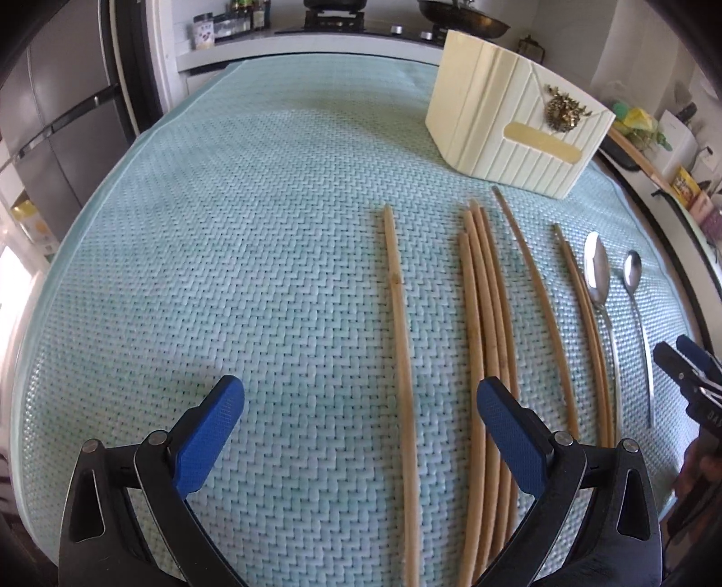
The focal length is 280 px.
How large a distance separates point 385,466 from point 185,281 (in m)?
0.143

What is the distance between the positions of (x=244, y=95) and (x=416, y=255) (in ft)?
1.162

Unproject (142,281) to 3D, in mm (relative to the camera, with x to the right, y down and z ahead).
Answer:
(-137, -11, 137)

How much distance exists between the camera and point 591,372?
13.2cm

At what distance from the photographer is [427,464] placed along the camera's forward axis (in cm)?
10.5

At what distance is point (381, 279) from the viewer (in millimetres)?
154

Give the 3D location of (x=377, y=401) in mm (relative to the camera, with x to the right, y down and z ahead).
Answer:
(8, 46, 119)

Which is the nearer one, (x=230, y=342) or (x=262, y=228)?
(x=230, y=342)

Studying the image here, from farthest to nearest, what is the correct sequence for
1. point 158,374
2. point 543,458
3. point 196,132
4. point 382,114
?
point 382,114
point 196,132
point 158,374
point 543,458

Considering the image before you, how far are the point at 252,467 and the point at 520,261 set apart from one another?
0.202m

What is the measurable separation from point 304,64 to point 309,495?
63.9 centimetres

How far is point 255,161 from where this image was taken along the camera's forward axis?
0.205 meters

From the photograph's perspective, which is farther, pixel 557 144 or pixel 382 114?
pixel 382 114

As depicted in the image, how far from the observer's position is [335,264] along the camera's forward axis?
15.6 cm

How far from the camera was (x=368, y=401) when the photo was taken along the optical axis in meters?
0.119

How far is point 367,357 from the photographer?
5.13 inches

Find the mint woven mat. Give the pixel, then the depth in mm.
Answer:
(225, 270), 148 mm

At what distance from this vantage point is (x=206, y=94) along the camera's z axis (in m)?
0.312
